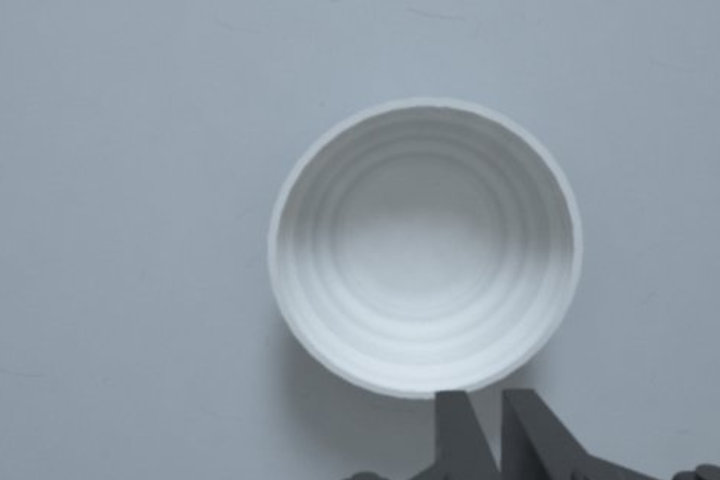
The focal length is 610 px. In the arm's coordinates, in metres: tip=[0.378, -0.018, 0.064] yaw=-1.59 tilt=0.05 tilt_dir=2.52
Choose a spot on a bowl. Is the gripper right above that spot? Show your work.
Bowl: pixel (425, 247)
Spot straight below the gripper: (420, 251)
Offset right in the image ≈ 0.002 m
Offset up in the image ≈ 0.002 m
Image right, in the arm's axes = (cos(yaw), sin(yaw)) = (cos(-1.59), sin(-1.59)) = (-0.019, -1.000)
Image up, in the arm's axes = (-sin(yaw), cos(yaw)) = (1.000, -0.019)
Move = offset right · image right + offset up · image up = 0.002 · (-0.019, -1.000) + 0.002 · (1.000, -0.019) = (0.002, -0.002) m
Goal = tip + move = (0.378, -0.018) + (0.002, -0.002) = (0.380, -0.020) m
Length of the move = √(0.002² + (-0.002)²) = 0.003 m
Lined up (within 0.02 m)? 0.003 < 0.02, so yes
